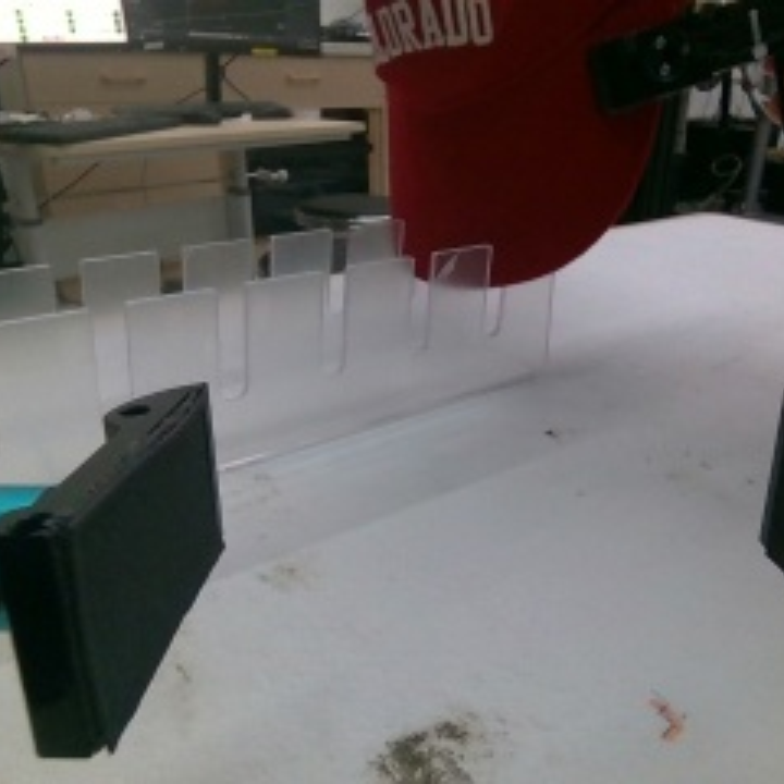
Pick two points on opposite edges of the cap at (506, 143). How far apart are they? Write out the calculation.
Real size ≈ 10.6 cm
Edges: (390, 143), (651, 143)
Size in pixels = 651 - 390 = 261 px
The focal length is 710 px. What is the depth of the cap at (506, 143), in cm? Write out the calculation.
Distance = focal length * real size / size in pixels = 710 * 10.6 / 261 = 28.8 cm
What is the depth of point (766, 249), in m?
0.59
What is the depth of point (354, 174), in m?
2.73
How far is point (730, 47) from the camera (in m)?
0.24
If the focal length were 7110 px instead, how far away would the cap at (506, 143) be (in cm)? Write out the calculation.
Distance = focal length * real size / size in pixels = 7110 * 10.6 / 261 = 288.8 cm
